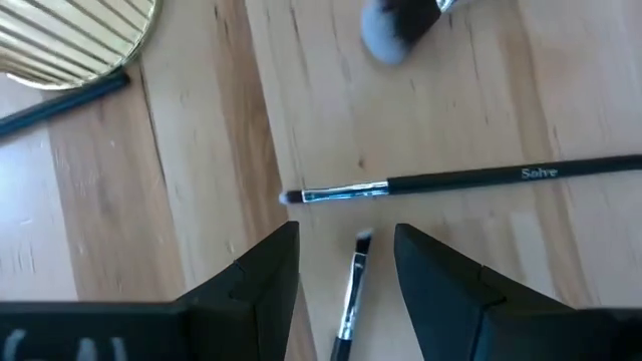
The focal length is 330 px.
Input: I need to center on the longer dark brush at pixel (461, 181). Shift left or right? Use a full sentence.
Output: To line up with the longer dark brush at pixel (461, 181), the gripper must shift right.
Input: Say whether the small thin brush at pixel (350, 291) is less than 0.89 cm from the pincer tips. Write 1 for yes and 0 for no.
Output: 0
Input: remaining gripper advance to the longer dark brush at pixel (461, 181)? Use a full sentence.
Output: Looking down the gripper's axis, the fingertips are behind the longer dark brush at pixel (461, 181) by 8 mm.
